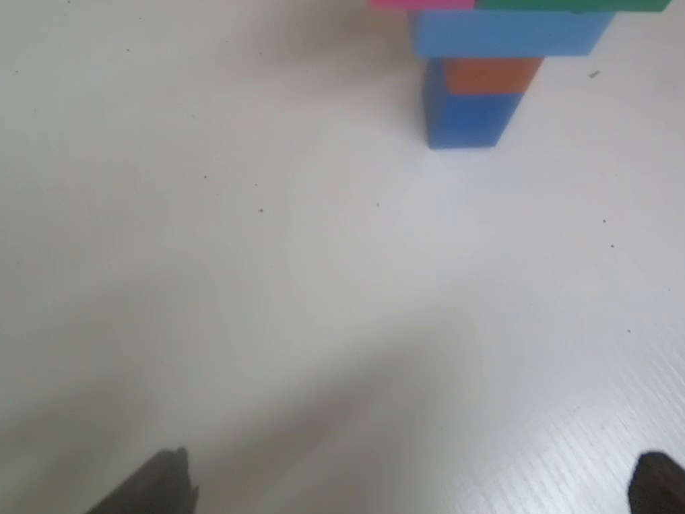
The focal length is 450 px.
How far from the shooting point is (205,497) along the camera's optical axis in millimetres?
153

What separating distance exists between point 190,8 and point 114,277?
114 mm

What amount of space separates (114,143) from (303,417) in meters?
0.119

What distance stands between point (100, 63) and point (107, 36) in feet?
0.043

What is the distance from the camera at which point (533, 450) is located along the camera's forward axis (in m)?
0.160

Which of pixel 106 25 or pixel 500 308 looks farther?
pixel 106 25

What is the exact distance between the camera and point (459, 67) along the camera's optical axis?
5.77 inches

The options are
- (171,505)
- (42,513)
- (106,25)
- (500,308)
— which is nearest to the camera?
(171,505)

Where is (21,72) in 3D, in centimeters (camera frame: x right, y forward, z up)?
(-12.1, 18.9, 6.7)

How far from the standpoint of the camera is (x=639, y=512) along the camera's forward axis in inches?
3.46

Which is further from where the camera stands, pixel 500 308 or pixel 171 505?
pixel 500 308

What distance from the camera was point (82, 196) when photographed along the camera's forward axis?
0.581 feet

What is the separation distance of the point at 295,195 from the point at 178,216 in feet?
0.138

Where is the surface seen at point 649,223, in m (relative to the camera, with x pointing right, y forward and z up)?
(0.142, 0.188, 0.014)

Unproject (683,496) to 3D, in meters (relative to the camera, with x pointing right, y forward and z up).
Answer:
(0.060, 0.074, -0.039)

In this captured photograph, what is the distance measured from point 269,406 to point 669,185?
0.200 meters

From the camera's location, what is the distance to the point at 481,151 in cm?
19.3

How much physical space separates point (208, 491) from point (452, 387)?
0.085 meters

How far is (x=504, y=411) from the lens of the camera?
16.3 cm

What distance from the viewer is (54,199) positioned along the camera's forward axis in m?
0.176

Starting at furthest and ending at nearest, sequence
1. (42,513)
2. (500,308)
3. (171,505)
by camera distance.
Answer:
(500,308) > (42,513) > (171,505)

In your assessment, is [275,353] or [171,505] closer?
[171,505]

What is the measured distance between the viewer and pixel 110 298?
16.8 cm
